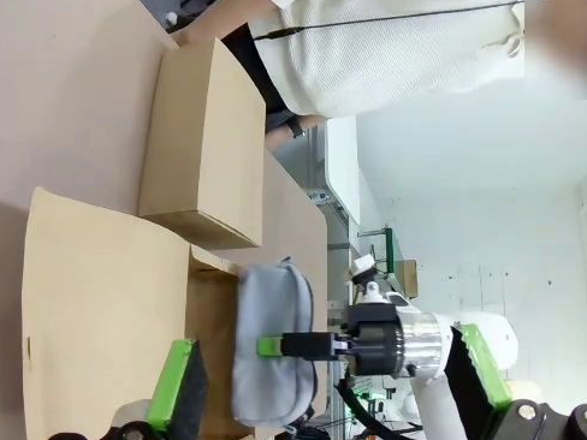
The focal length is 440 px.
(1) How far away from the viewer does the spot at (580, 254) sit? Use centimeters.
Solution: I'd say 341.2 cm.
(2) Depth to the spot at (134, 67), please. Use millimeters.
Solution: Around 501 mm.
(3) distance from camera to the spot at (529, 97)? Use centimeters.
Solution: It's roughly 275.2 cm from the lens.
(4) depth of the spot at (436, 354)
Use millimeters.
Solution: About 502 mm from the camera.
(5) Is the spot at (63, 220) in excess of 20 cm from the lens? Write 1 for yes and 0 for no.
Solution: 1
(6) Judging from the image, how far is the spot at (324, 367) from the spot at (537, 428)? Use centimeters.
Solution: That's roughly 115.1 cm.
